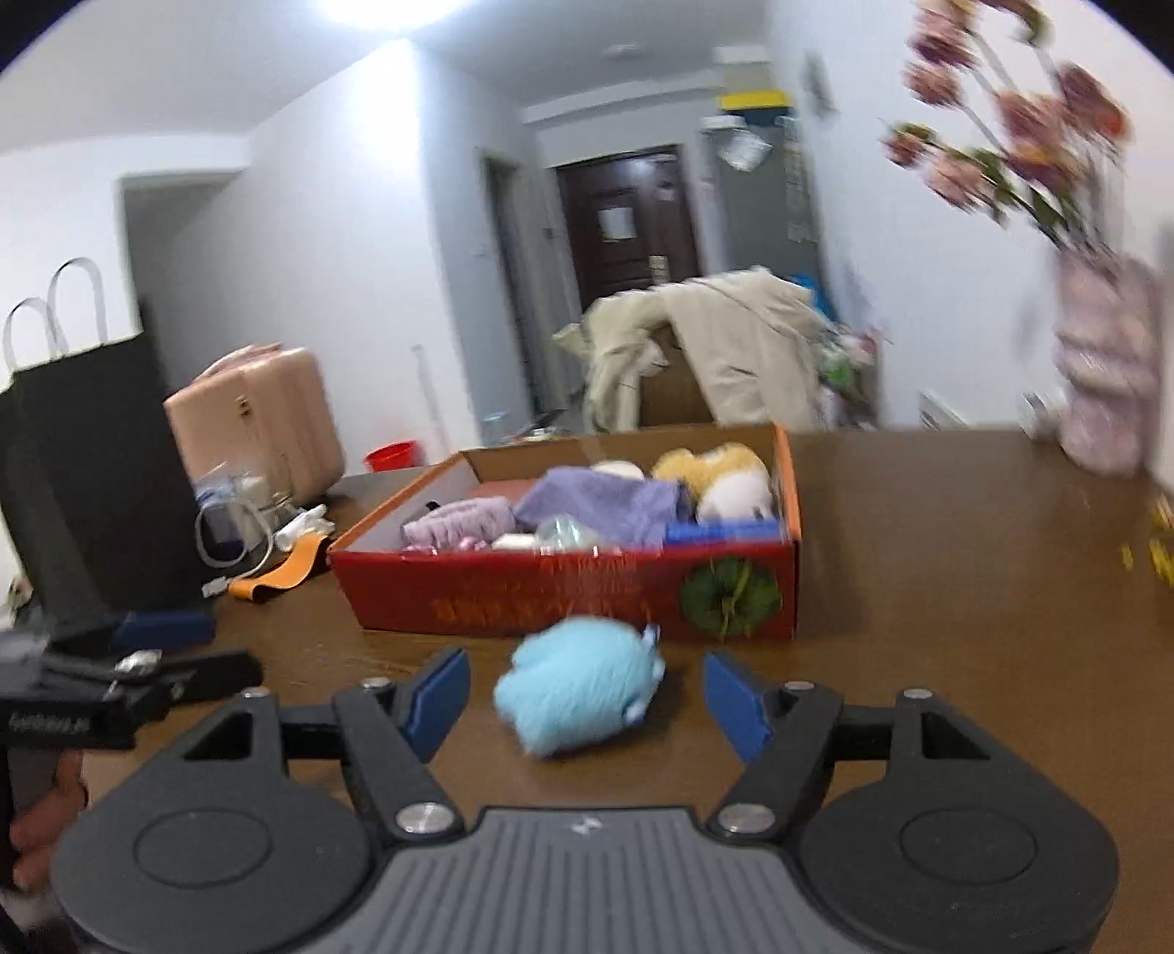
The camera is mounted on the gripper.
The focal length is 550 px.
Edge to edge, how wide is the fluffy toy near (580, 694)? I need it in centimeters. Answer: roughly 9.3 centimeters
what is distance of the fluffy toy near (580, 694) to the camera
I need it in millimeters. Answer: roughly 260 millimeters
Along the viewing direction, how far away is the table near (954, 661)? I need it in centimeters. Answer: roughly 25.5 centimeters
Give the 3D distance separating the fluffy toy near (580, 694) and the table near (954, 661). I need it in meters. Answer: roughly 0.212 meters
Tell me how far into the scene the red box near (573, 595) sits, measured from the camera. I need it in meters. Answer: roughly 0.326 meters
